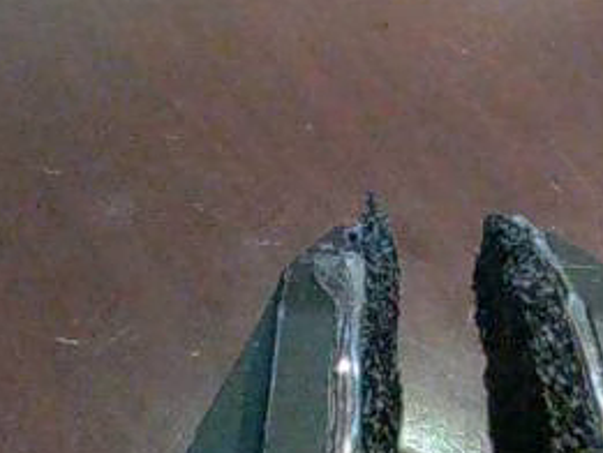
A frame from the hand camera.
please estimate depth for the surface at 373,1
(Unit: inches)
Roughly 8.4 in.

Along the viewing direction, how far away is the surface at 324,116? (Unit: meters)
Roughly 0.177 m.

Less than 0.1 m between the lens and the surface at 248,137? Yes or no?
No.

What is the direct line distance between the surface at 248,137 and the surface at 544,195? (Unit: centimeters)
Roughly 5.7 cm.

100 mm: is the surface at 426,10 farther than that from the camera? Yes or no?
Yes.

